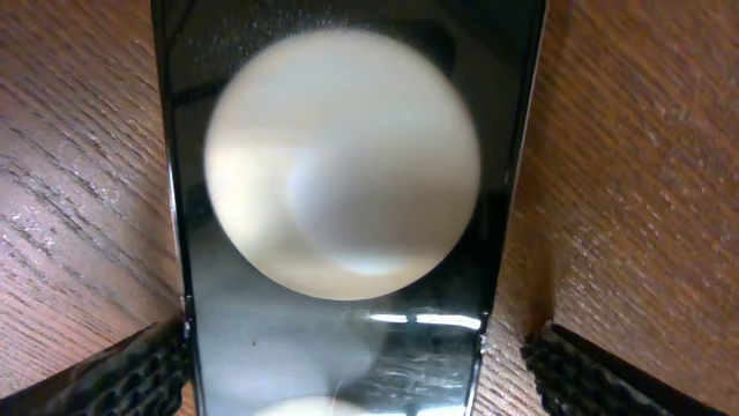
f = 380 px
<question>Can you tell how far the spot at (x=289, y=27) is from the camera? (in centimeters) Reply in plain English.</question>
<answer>The estimated depth of the spot at (x=289, y=27) from the camera is 6.8 cm.</answer>
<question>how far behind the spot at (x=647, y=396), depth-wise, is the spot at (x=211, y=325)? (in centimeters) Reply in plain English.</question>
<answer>Relative to the spot at (x=647, y=396), the spot at (x=211, y=325) is further back by 2.4 cm.</answer>
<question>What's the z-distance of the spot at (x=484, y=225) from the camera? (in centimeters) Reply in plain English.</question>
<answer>From the lens, the spot at (x=484, y=225) is about 8.1 cm away.</answer>
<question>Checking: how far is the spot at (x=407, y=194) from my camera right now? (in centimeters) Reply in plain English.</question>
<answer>Along the camera's viewing axis, the spot at (x=407, y=194) is 7.5 cm out.</answer>
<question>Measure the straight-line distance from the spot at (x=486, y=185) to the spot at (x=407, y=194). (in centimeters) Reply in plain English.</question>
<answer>distance from the spot at (x=486, y=185) to the spot at (x=407, y=194) is roughly 1.7 cm</answer>
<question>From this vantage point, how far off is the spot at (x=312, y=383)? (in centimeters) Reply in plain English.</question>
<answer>The spot at (x=312, y=383) sits 8.9 cm from the camera.</answer>
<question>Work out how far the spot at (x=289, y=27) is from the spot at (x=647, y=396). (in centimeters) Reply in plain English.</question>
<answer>Measured point to point, the spot at (x=289, y=27) and the spot at (x=647, y=396) are 9.0 cm apart.</answer>
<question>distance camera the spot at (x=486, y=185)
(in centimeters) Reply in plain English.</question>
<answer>From the look of it, the spot at (x=486, y=185) is 7.8 cm from the camera.</answer>
